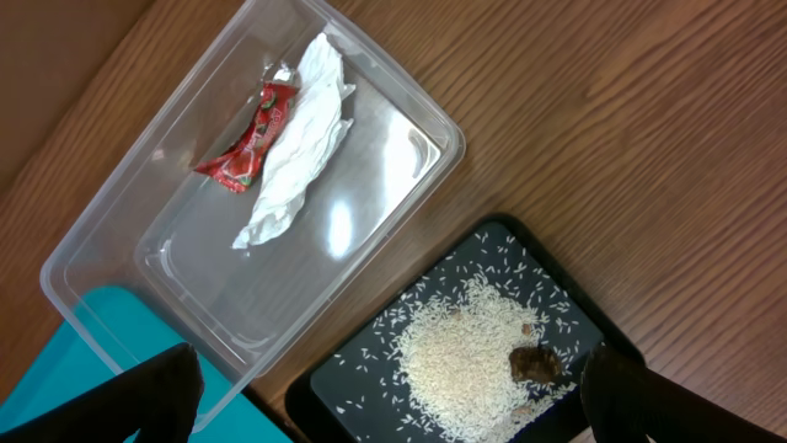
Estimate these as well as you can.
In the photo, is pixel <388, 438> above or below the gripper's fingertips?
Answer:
below
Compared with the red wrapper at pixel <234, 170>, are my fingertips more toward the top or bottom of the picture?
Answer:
bottom
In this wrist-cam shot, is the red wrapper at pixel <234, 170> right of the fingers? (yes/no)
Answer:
no
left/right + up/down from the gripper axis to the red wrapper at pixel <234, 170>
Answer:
left by 14.9 cm, down by 4.2 cm
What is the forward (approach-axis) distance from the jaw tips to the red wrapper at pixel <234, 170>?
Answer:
28.8 cm
